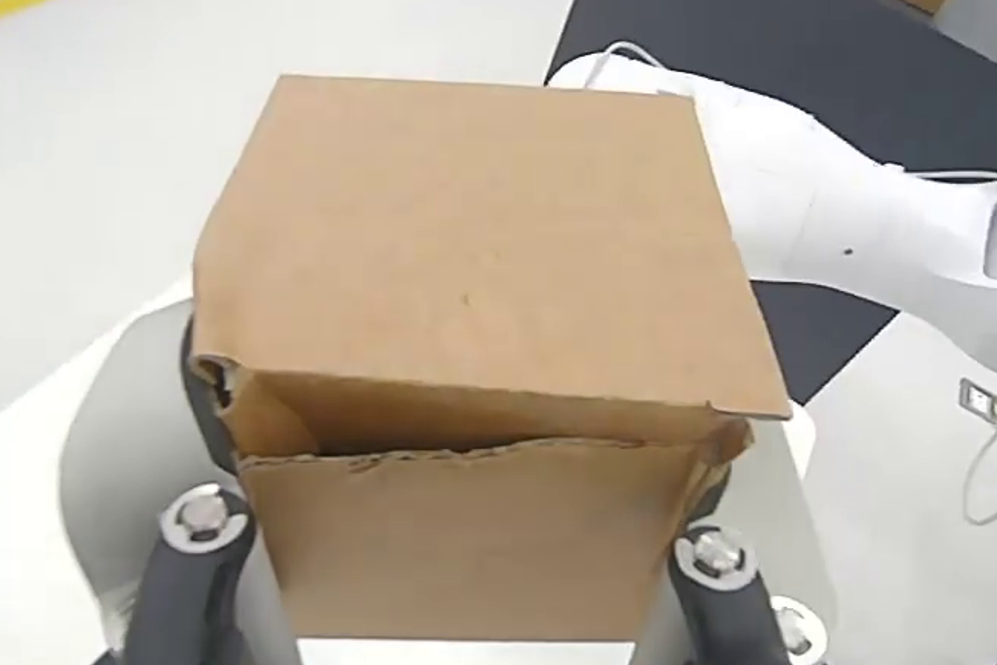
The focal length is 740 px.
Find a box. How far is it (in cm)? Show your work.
Position in the image: (483, 348)
Endpoints: (193, 354), (776, 366)
Span in pixels = sqrt((776 - 193)^2 + (366 - 354)^2) = 583 px
Real span: about 7.7 cm
Distance = focal length * real span / span in pixels = 740 * 7.7 / 583 = 9.8 cm
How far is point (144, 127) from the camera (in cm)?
179.2
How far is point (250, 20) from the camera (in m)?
2.209
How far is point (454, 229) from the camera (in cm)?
11.3
